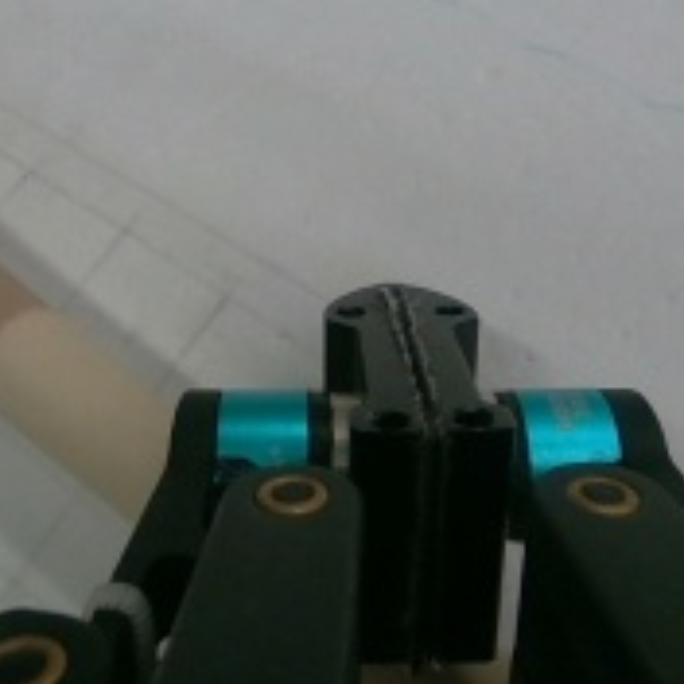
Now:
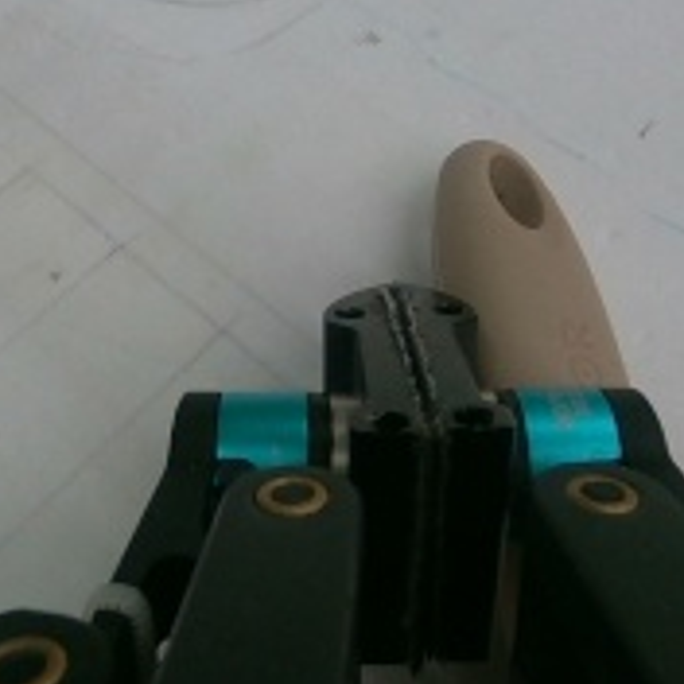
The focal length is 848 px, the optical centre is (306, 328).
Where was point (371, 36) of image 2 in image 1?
out of view
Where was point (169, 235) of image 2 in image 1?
[71, 153]
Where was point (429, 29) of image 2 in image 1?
out of view
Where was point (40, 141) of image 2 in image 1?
out of view
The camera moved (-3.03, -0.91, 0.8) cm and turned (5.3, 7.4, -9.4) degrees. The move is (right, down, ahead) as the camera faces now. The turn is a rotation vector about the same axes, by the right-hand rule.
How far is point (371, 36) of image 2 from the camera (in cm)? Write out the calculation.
Same point in image 1: out of view, so can't triangulate
Estimated depth ≈ 14.1 cm
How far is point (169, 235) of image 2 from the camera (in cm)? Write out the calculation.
Same point in image 1: (71, 153)
Lens distortion: small
Without the rotation = (71, 153) rotated by (-5.3, -7.4, 9.4) degrees = (-20, 182)
Shift in x = -20 - 169 = -189 px
Pixels from centre = -20 - 306 = -326 px
Depth = (focal length * move right - pixels from centre * move ahead) / shift = (848 * (-3.03) - (-326) * 0.8) / (-189) = (-2569.44 - (-260.8)) / (-189) = -2308.64 / (-189) = 12.2 cm
